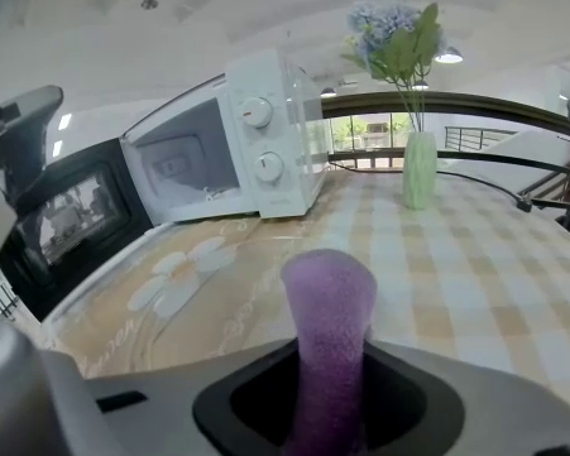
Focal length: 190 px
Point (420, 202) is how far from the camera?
25.6 centimetres

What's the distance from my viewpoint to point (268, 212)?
31.9 centimetres

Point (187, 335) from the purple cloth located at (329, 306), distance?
14.5 centimetres

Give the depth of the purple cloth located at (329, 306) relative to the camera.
8.6 centimetres

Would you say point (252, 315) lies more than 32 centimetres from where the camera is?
no

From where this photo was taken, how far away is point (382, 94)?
57.8 centimetres

